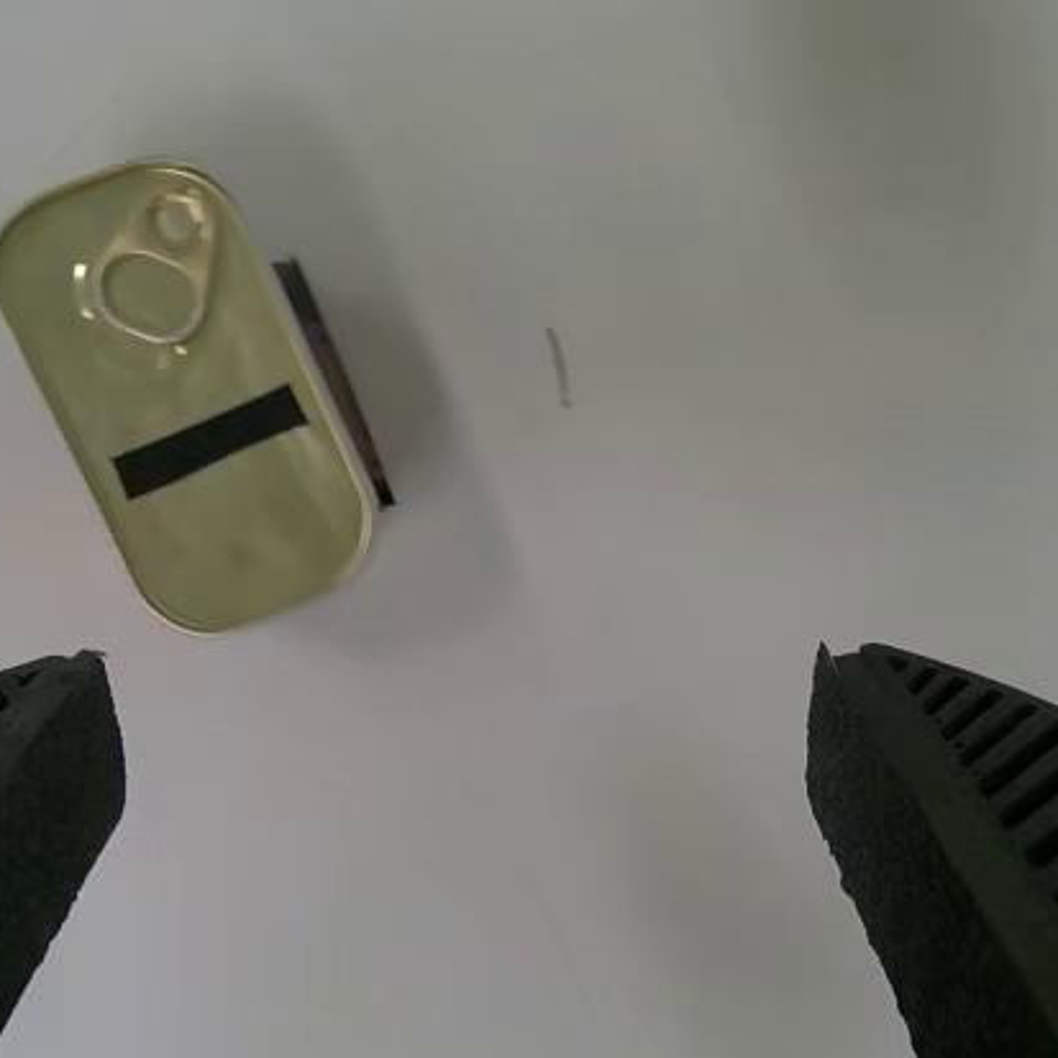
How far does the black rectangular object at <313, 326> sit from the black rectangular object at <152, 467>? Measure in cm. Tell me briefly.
Roughly 6.8 cm in a straight line.
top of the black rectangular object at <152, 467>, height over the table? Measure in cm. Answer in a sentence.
Its top is 4.8 cm up.
